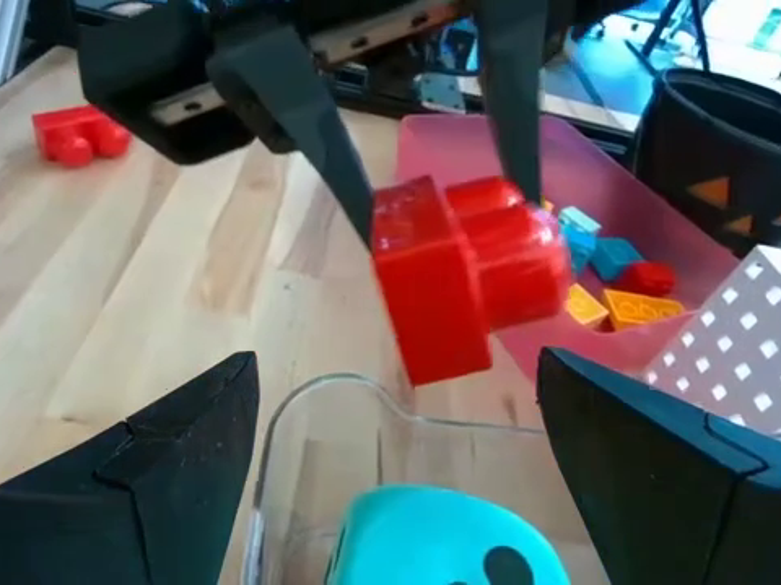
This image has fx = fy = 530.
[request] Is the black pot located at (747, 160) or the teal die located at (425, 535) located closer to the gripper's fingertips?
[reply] The teal die
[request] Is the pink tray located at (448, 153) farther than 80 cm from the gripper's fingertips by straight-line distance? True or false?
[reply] False
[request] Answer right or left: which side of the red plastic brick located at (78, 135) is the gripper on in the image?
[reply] Right
